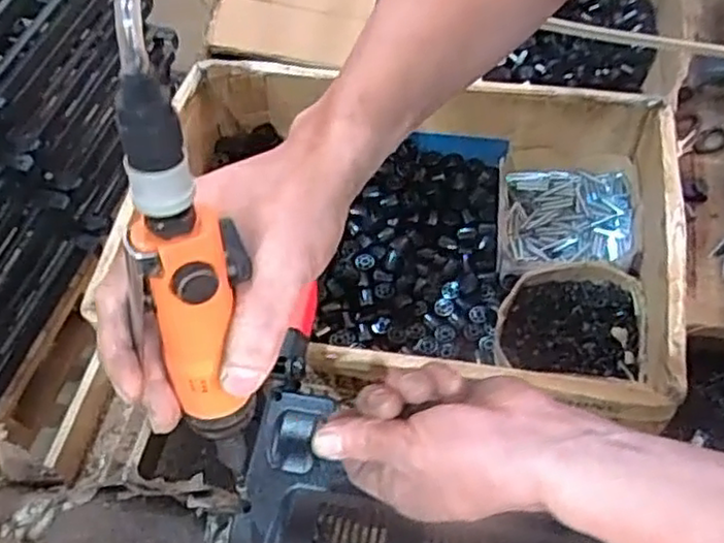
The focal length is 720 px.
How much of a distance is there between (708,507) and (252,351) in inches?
9.31

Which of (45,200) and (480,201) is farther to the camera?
(45,200)

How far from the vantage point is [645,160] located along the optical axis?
0.744m

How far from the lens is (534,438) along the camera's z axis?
388 millimetres

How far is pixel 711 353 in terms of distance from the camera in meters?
0.768

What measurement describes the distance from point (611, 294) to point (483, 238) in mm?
155

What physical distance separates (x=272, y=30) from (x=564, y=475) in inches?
27.76

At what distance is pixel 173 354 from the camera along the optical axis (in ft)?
1.118

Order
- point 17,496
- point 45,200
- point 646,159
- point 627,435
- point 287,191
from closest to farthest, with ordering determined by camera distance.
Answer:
1. point 287,191
2. point 627,435
3. point 17,496
4. point 646,159
5. point 45,200

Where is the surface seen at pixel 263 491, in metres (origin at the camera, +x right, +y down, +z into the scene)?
(-0.066, 0.148, 0.486)

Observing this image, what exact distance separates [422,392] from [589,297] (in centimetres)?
37.8

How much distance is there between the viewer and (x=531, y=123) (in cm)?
79.1

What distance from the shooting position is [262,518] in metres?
0.478

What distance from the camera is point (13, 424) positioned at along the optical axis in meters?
1.444

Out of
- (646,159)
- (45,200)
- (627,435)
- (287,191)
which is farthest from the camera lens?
(45,200)

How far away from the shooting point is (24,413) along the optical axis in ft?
4.881

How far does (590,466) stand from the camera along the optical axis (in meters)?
0.378

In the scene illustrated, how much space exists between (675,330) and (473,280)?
0.252 metres

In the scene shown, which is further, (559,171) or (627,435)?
(559,171)

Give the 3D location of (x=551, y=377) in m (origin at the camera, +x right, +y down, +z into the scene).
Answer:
(0.150, 0.084, 0.574)

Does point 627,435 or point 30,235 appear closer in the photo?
point 627,435

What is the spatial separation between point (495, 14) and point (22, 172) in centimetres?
119.2

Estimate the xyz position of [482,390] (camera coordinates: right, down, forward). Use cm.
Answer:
(7.2, 7.1, 43.2)
